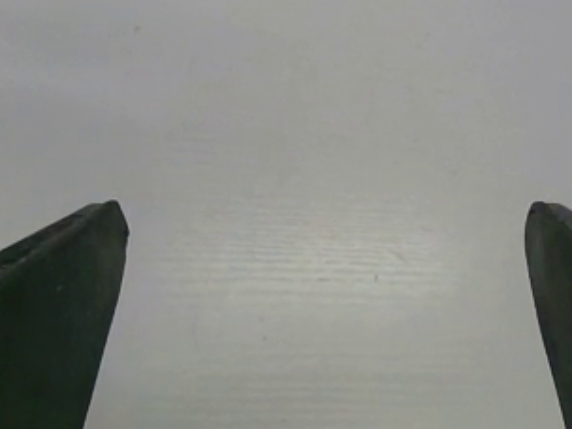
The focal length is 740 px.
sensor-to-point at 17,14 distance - 12.1 in
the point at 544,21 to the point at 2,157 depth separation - 4.8 in
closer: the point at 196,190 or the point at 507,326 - the point at 196,190
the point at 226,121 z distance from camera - 13.2 in
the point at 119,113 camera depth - 12.5 in
